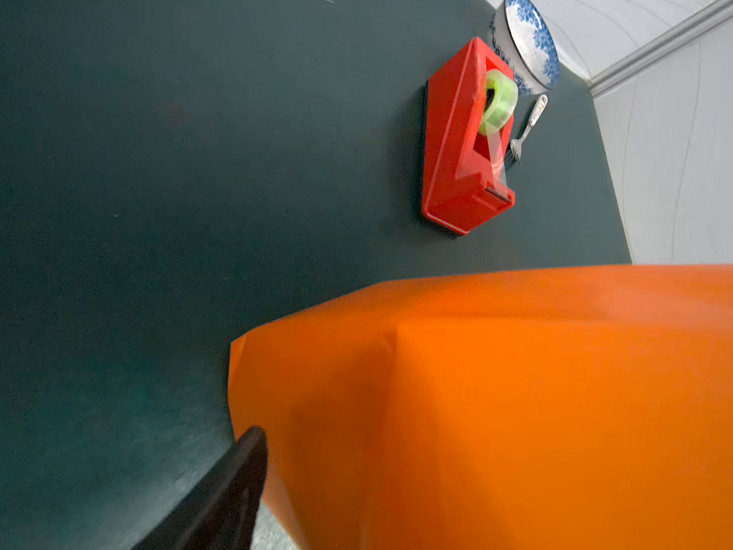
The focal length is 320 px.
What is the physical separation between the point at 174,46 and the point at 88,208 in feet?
0.37

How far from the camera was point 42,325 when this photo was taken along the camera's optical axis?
154 mm

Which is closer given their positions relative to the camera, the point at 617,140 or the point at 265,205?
the point at 265,205

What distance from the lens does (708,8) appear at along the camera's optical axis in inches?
19.62

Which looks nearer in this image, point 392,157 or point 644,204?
point 392,157

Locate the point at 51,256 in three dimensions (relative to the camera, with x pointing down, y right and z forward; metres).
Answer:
(-0.008, -0.149, 0.159)

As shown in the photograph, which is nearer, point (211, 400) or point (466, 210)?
point (211, 400)

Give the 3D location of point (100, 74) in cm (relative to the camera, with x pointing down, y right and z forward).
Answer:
(-10.4, -14.7, 18.1)

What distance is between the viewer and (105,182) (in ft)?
0.57

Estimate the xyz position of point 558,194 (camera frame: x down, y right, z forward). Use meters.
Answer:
(-0.113, 0.290, 0.462)

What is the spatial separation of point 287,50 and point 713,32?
0.75 metres

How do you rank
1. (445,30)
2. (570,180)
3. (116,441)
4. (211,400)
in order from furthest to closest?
(570,180)
(445,30)
(211,400)
(116,441)

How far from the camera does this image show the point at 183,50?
8.16 inches

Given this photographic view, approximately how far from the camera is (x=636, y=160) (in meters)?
0.59

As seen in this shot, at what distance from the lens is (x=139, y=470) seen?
6.42 inches

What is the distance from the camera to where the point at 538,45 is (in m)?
0.41

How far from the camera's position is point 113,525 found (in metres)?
0.16

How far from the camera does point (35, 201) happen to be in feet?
0.52

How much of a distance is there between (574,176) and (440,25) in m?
0.32

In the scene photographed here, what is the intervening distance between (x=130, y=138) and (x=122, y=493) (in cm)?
17.1

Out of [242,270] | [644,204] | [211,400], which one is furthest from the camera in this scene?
[644,204]

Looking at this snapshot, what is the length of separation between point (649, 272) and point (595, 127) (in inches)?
27.49
